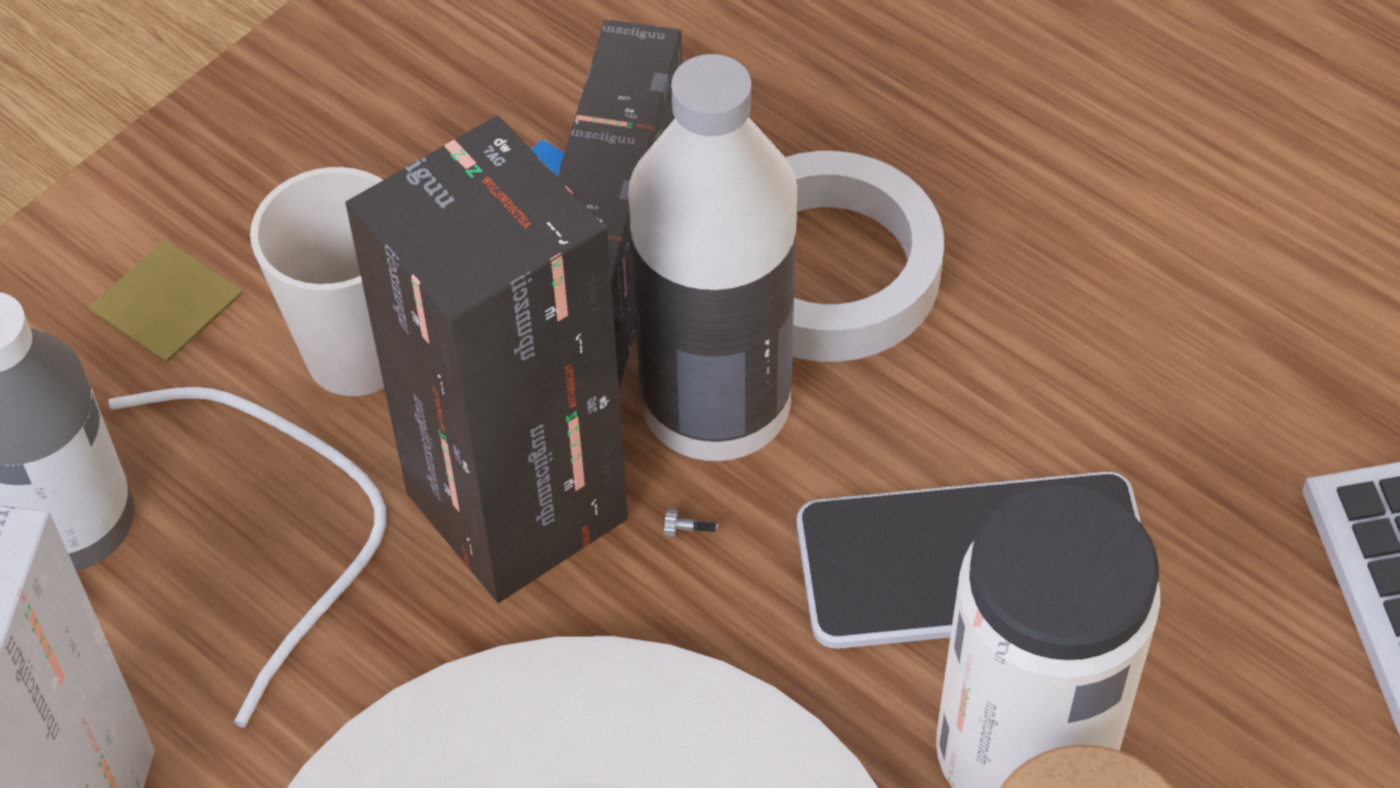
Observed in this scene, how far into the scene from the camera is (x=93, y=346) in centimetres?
110.3

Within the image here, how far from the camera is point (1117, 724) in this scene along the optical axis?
2.969 feet

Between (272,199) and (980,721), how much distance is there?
0.377 metres

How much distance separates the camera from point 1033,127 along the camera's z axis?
1170 millimetres

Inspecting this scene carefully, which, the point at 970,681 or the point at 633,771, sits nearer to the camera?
the point at 970,681

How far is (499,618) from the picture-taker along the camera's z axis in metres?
1.018

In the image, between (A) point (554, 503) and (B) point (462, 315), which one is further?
(A) point (554, 503)

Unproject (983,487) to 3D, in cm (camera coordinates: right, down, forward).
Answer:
(12.3, 4.0, 104.3)

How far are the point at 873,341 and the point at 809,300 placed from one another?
0.043 metres

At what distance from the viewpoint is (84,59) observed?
2285 millimetres

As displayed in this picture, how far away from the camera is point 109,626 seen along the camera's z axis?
1019 mm

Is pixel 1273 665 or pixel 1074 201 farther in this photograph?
pixel 1074 201

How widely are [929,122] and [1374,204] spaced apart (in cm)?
21.4

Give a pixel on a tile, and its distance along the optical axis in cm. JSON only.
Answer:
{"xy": [165, 301], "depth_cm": 111.4}

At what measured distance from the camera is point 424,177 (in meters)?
0.894

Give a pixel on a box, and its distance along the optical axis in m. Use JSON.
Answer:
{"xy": [496, 353], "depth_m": 0.889}

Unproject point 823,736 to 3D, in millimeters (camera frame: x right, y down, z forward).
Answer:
(49, 136, 959)

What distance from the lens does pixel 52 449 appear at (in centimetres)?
96.5

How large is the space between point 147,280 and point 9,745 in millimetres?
347
